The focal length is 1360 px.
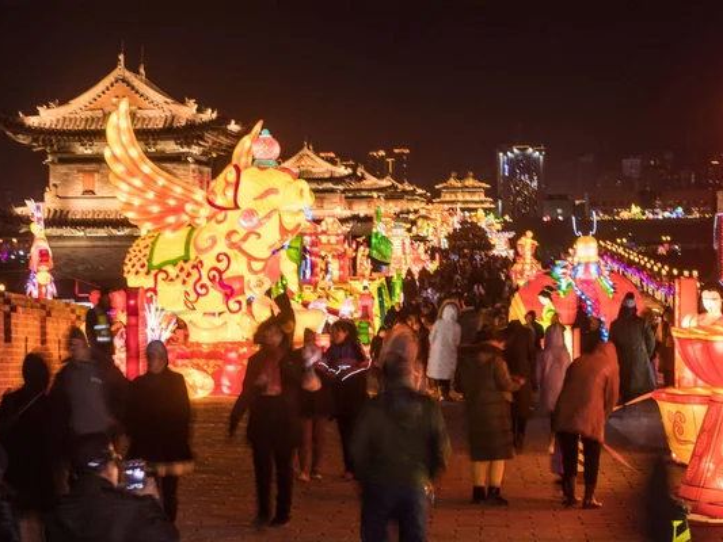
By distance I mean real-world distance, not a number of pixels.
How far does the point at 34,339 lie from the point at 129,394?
9.42 meters

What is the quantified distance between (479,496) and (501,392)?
0.92 metres

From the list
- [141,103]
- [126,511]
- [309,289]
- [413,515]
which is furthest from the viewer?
[141,103]

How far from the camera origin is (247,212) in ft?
67.8

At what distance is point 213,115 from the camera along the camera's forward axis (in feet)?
138

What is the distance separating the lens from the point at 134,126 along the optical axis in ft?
137

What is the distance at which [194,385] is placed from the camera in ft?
67.9

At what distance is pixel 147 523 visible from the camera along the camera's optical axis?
5659 millimetres

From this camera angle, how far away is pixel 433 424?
24.8 feet

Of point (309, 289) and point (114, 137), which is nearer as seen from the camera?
point (114, 137)

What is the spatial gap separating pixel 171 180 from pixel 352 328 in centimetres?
861

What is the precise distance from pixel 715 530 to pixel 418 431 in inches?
134

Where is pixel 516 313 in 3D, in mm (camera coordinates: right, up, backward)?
(2902, -802, -25448)

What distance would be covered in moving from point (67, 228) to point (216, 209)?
23126 mm

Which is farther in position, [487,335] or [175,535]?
[487,335]

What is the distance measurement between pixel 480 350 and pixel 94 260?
3372cm

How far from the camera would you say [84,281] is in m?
42.4

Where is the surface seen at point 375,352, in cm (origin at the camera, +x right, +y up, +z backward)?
(18, -109, -1809)

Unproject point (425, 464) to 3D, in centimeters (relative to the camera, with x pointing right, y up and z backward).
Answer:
(35, -107, -750)

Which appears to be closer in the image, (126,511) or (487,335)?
(126,511)

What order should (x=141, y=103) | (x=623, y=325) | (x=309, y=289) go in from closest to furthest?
1. (x=623, y=325)
2. (x=309, y=289)
3. (x=141, y=103)

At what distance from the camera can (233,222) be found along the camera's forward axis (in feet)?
67.9

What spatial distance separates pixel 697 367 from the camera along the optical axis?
34.0ft
